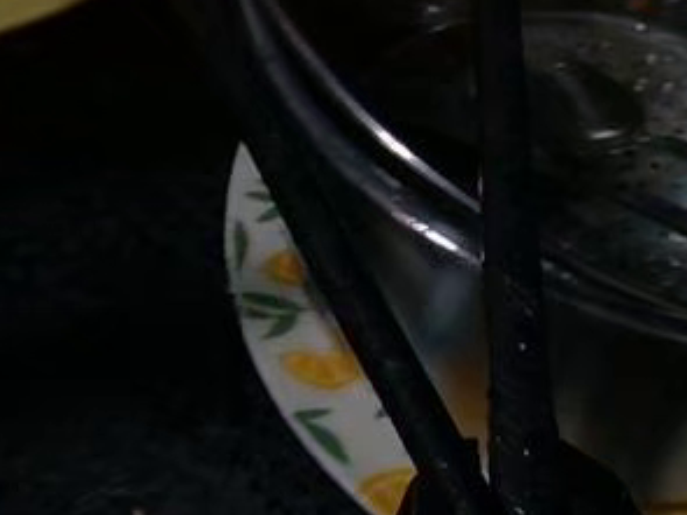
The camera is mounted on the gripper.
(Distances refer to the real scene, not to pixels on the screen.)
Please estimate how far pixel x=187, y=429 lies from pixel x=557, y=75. 11.9 centimeters
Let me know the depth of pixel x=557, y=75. 22.2 centimeters
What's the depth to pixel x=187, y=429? 17.6 centimeters
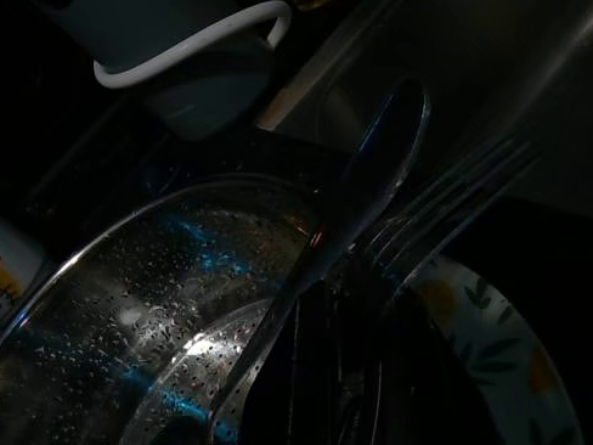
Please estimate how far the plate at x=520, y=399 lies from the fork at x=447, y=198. 6.4 centimeters
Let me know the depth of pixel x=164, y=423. 18.7 centimeters
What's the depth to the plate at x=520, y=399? 12.4 centimeters
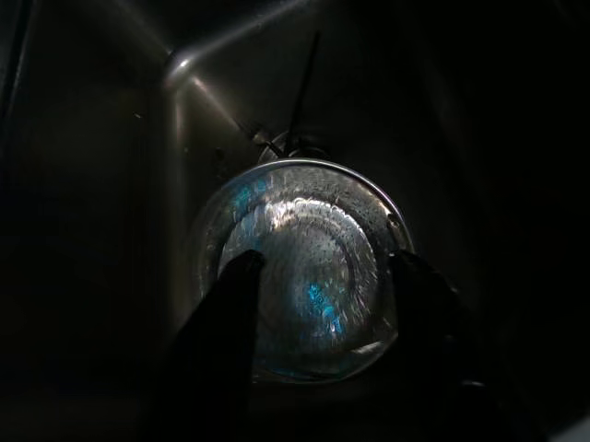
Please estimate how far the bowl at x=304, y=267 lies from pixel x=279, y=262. 0.9 centimeters
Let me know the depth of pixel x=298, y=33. 45.4 centimeters
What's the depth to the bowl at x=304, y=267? 13.0 centimeters
